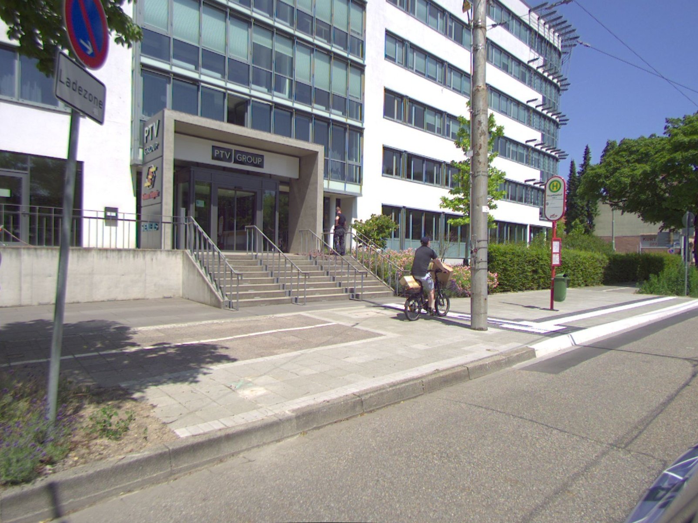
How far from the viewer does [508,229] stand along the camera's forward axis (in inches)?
1433

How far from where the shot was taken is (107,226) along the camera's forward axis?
47.1 feet

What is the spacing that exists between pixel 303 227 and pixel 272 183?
10.6 feet

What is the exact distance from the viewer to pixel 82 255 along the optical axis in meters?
10.3

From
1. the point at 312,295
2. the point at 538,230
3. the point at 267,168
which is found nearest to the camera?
the point at 312,295

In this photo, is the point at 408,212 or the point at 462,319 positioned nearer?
the point at 462,319

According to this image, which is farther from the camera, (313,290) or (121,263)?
(313,290)

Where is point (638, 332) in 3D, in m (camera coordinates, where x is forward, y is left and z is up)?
(9.70, -6.24, -1.47)

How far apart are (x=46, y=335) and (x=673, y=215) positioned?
27811 millimetres

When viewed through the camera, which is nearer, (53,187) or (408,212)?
(53,187)

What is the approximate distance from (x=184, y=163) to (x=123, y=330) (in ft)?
32.7

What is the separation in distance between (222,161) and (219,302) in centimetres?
711

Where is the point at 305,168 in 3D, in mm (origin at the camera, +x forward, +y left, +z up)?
(17832, 1831, 3698)

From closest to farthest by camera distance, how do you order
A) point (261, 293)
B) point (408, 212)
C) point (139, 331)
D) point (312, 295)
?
point (139, 331) → point (261, 293) → point (312, 295) → point (408, 212)

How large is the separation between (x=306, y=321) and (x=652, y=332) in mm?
7384

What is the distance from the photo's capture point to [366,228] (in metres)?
17.7

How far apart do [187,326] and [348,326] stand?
3.02m

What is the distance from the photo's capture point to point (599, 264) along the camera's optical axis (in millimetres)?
23671

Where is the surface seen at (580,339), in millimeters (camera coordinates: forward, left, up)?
(8534, -4428, -1445)

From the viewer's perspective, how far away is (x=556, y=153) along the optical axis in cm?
3889

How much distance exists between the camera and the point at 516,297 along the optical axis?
14.6 meters

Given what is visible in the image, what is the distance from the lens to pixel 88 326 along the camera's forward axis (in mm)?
7353

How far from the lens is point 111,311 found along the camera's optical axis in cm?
890
